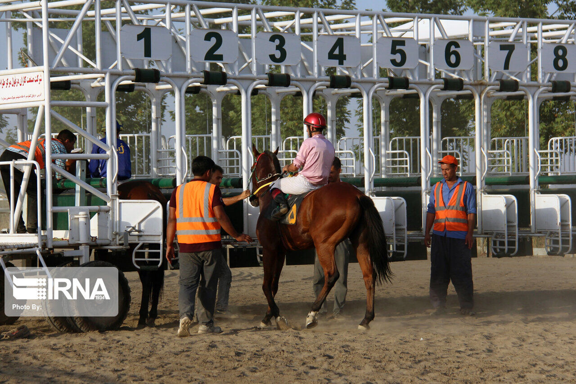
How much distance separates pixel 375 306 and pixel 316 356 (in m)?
6.86

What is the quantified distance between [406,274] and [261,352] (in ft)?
50.2

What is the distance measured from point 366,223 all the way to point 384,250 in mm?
360

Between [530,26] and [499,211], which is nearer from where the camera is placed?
[499,211]

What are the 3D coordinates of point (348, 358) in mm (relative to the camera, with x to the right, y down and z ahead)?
(503, 1384, 11805)

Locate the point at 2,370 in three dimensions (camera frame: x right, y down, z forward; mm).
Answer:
(-2188, 1363, 10867)

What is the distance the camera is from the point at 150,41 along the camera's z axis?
1655 cm

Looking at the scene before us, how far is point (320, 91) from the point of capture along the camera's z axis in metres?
23.7

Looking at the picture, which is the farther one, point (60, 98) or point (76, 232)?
point (60, 98)

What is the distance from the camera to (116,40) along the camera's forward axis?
16016 mm

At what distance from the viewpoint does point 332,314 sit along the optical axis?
1617 cm

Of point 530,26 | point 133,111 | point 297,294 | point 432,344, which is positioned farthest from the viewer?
point 133,111

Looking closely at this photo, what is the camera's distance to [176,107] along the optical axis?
16437 mm

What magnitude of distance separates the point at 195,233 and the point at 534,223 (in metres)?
7.37

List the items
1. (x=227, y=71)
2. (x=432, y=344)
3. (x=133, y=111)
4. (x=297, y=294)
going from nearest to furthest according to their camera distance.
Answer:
(x=432, y=344) → (x=227, y=71) → (x=297, y=294) → (x=133, y=111)

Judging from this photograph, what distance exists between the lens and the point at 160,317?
1669cm

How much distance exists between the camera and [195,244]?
13.7 m

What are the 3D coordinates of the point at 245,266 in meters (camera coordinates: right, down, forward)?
(-0.51, 0.90, 17.08)

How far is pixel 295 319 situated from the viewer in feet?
52.9

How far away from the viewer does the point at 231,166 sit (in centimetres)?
2219

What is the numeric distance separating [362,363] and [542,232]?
347 inches

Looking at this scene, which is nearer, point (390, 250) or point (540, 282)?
point (390, 250)

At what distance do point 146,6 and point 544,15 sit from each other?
2451 centimetres
